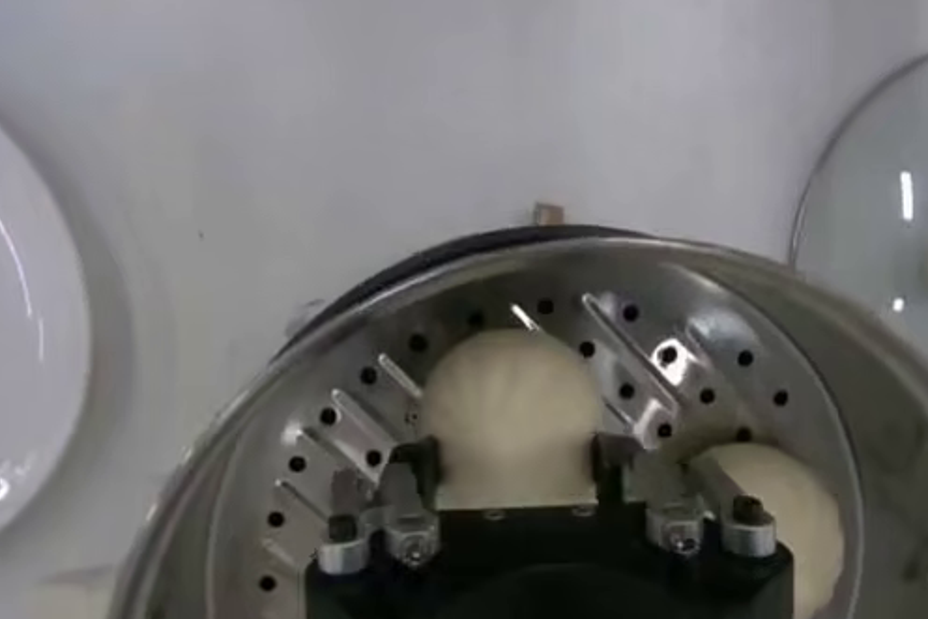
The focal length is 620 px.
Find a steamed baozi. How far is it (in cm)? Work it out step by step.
Position in the image: (507, 393)
Endpoints: (422, 423), (602, 413)
Size in the image = sqrt((602 - 422)^2 + (423 - 413)^2) = 180 px
Real size: about 6.7 cm
Depth = focal length * real size / size in the image = 620 * 6.7 / 180 = 23.1 cm
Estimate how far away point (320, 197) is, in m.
0.376
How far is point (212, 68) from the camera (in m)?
0.355
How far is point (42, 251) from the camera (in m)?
0.346
